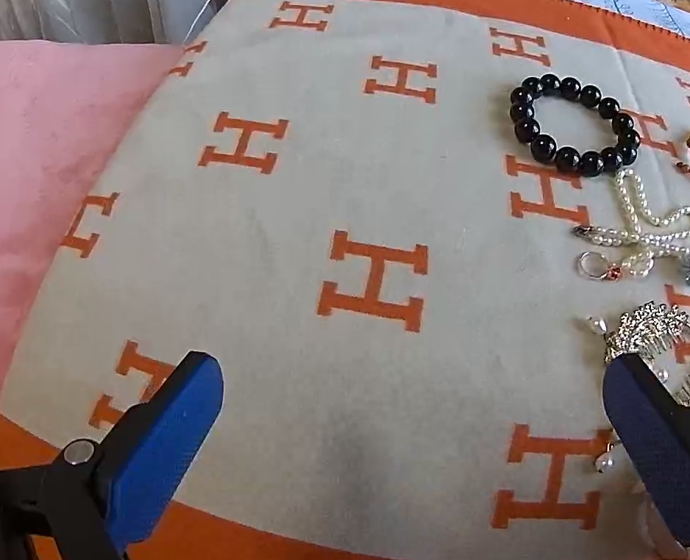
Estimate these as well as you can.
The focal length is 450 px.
Compute the depth of the point at (x=226, y=68) in camera coordinates. Answer in centimeters. Return JSON. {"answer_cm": 28.5}
I want to know how far the point at (x=515, y=214) is from the camera. Answer in centimeters. Return JSON. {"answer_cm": 22.0}
Camera-to-point at (x=243, y=69) range? Answer in centimeters. Return JSON. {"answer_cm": 28.4}
Give the depth of the point at (x=192, y=88) relative to the camera. Answer in centimeters. Return JSON. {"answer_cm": 27.6}
Find the distance between the point at (x=86, y=243) and the camera. Answer in centimeters. Return JSON. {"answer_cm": 22.1}
depth of the point at (x=203, y=461)
Answer in centimeters. Return JSON. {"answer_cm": 17.0}
How far does the point at (x=569, y=20) lie from the point of view of this shot? Answer in centimeters. Return JSON. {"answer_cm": 31.6}
How distant is the point at (x=226, y=68) from the point at (x=243, y=69)? Answer in centimeters. Return JSON. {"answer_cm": 1.3}
